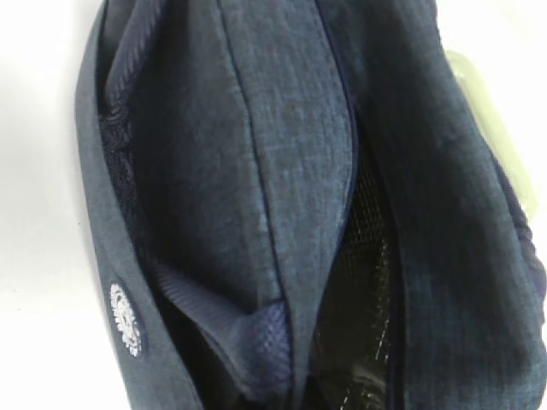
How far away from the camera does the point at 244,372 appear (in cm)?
9.7

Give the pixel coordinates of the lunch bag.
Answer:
(257, 171)
